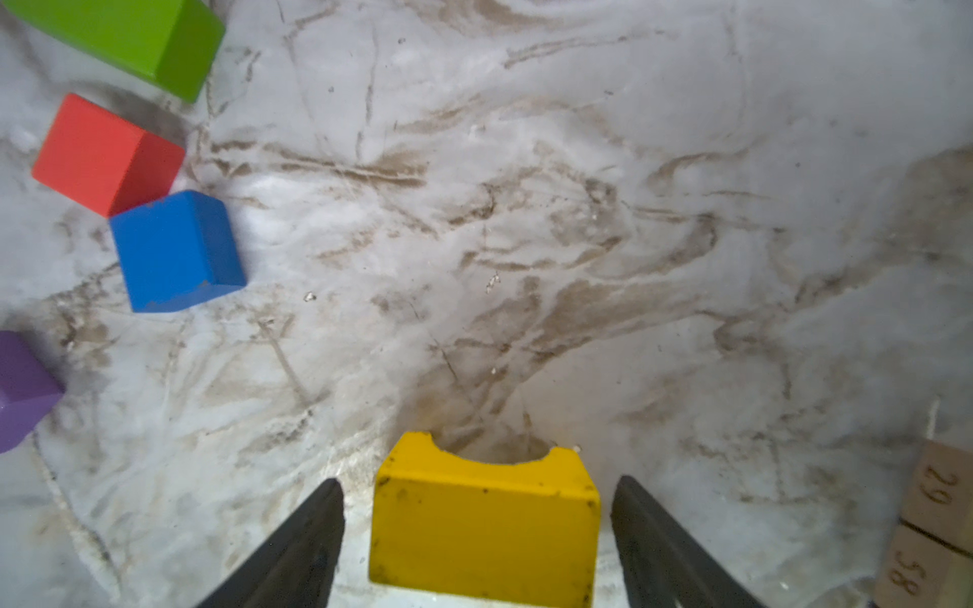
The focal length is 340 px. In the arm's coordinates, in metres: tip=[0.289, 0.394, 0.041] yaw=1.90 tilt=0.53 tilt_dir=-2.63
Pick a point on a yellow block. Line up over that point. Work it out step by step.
Yellow block: pixel (481, 530)
Where the gripper would land: (475, 495)
Error right in the image: about 0.002 m
Error up in the image: about -0.004 m
Image right, in the arm's axes = (cos(yaw), sin(yaw)) = (cos(1.90), sin(1.90)) = (-0.323, 0.946)
Image up, in the arm's axes = (-sin(yaw), cos(yaw)) = (-0.946, -0.323)
Move = error right * image right + error up * image up = 0.002 * (-0.323, 0.946) + (-0.004) * (-0.946, -0.323) = (0.003, 0.003) m
Target = tip + move = (0.289, 0.394) + (0.003, 0.003) = (0.292, 0.397) m
Distance to move = sqrt(0.003^2 + 0.003^2) = 0.004 m
Lined up before the move (within 0.02 m)? 0.004 < 0.02, so yes
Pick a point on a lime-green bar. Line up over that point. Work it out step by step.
Lime-green bar: pixel (157, 39)
Where the gripper would land: (475, 495)
Error right in the image: about -0.102 m
Error up in the image: about 0.131 m
Image right, in the arm's axes = (cos(yaw), sin(yaw)) = (cos(1.90), sin(1.90)) = (-0.323, 0.946)
Image up, in the arm's axes = (-sin(yaw), cos(yaw)) = (-0.946, -0.323)
Move = error right * image right + error up * image up = -0.102 * (-0.323, 0.946) + 0.131 * (-0.946, -0.323) = (-0.091, -0.139) m
Target = tip + move = (0.289, 0.394) + (-0.091, -0.139) = (0.198, 0.255) m
Distance to move = sqrt((-0.091)^2 + (-0.139)^2) = 0.166 m
Lined up before the move (within 0.02 m)? 0.166 >= 0.02, so no
